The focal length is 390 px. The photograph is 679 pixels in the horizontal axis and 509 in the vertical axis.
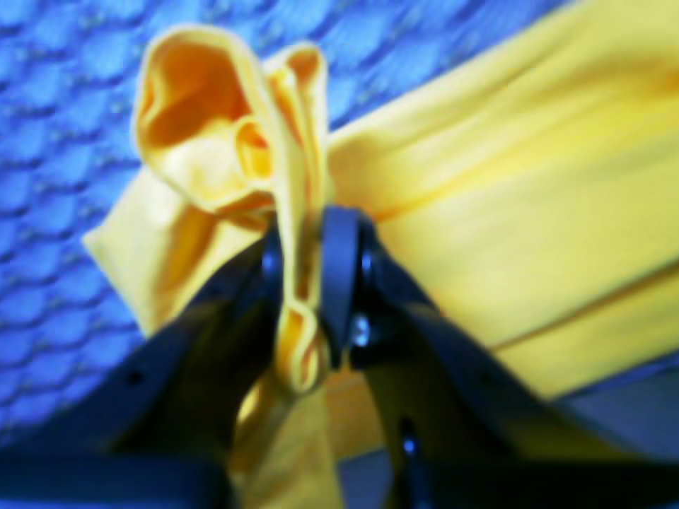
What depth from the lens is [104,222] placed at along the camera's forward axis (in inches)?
7.52

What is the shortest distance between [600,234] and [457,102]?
7.7cm

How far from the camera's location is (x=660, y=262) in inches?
6.43

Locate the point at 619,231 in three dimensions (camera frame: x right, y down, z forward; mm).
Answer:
(111, -9, 161)

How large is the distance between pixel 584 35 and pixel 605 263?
8.7 centimetres

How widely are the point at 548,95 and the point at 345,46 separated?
0.08 meters

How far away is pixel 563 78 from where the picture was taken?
154 millimetres

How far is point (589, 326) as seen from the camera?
0.17 meters

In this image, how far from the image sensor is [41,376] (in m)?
0.22

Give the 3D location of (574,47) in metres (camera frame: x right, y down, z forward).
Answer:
(0.087, -0.077, 0.149)

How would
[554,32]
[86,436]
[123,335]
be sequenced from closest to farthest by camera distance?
[86,436], [554,32], [123,335]

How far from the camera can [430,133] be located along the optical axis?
0.16 meters

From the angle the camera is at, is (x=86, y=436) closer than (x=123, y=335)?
Yes

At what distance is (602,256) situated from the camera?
0.16 meters

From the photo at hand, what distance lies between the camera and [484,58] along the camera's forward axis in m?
0.16

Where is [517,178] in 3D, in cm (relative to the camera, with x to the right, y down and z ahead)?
(7.0, -3.0, 15.7)

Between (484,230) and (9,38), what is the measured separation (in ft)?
0.80

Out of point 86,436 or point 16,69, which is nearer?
point 86,436

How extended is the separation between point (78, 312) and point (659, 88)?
0.954 feet

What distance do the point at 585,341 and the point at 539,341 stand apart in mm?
19

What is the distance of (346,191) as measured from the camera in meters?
0.17

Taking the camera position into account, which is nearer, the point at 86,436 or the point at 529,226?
the point at 86,436

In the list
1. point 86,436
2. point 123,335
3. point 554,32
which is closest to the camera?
point 86,436
